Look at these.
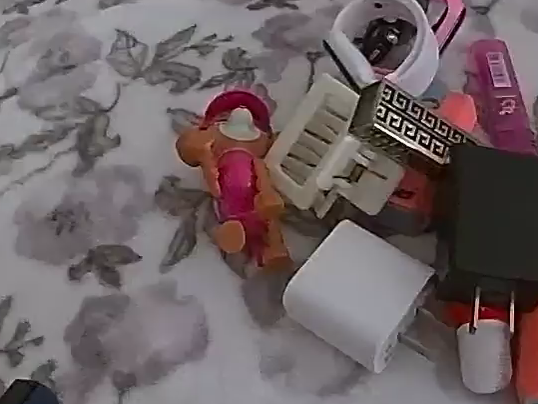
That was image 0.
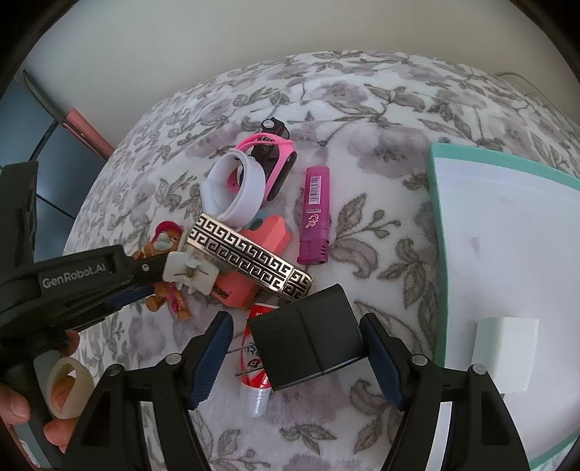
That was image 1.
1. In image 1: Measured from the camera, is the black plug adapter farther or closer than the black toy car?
closer
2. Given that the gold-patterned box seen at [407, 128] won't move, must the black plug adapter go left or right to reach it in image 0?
left
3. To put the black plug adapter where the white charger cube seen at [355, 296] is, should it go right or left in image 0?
left
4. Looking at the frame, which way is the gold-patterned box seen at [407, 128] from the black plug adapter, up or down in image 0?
up
